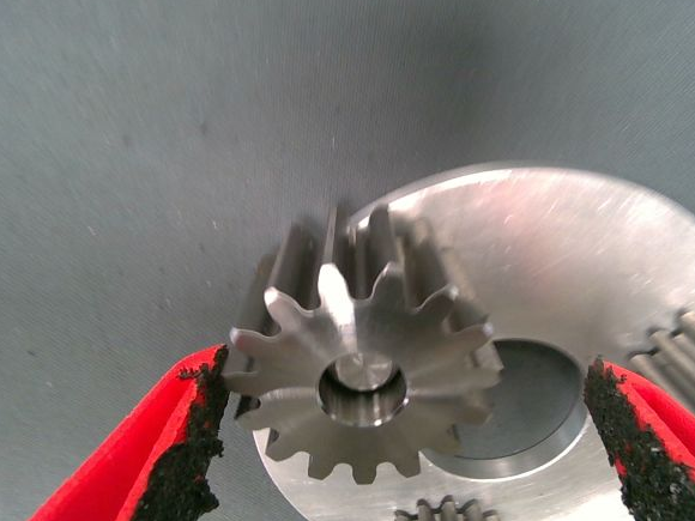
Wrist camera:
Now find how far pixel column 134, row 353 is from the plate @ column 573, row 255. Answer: 11.6 centimeters
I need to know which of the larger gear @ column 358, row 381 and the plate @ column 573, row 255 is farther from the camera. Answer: The plate
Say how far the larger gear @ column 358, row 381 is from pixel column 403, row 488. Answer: 7.1 centimeters
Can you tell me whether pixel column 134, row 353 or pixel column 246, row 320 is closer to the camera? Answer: Pixel column 246, row 320
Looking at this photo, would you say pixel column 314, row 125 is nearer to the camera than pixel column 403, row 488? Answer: Yes
